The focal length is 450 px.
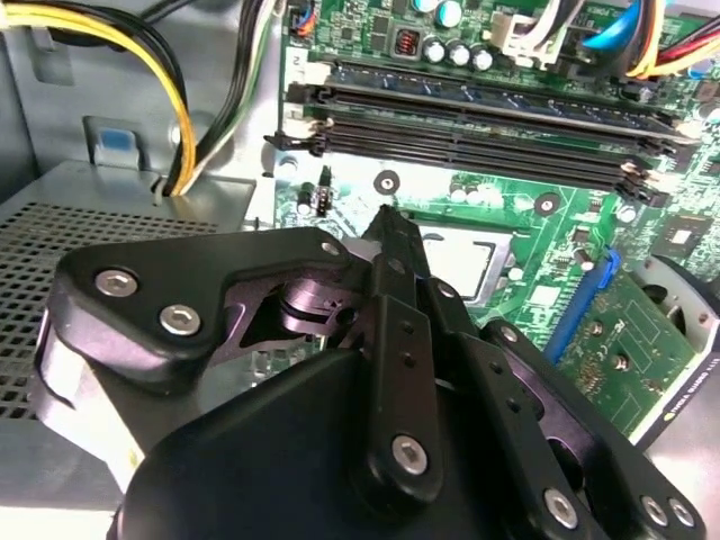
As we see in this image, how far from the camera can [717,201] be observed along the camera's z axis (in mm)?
204

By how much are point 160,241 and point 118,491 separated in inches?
1.94

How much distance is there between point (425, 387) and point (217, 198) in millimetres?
143

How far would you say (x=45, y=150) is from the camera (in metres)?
0.196

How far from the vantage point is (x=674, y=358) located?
17.0 cm

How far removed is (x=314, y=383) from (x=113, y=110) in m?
0.170

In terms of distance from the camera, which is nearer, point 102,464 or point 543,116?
point 102,464

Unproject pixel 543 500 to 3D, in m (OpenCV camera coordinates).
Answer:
(0.028, 0.035, 0.066)

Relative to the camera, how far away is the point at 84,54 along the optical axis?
0.175 metres

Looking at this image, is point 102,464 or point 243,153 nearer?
point 102,464

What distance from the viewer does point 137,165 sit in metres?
0.199

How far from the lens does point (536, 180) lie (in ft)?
0.639

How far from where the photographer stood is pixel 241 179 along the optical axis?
20.6 centimetres

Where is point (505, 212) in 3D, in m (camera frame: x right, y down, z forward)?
(0.068, -0.025, 0.207)

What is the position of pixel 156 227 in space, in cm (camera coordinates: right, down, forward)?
(-7.5, -1.4, 16.5)

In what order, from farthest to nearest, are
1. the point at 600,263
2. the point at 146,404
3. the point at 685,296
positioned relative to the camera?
the point at 600,263 → the point at 685,296 → the point at 146,404

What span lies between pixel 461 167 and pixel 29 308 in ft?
0.526

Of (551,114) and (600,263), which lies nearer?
(551,114)

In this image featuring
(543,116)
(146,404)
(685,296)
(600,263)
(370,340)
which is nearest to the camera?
(146,404)

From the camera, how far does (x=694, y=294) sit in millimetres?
169

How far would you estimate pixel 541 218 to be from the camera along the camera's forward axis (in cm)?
21.0

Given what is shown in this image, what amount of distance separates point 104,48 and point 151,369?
164mm

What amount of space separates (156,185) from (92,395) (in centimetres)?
14.0
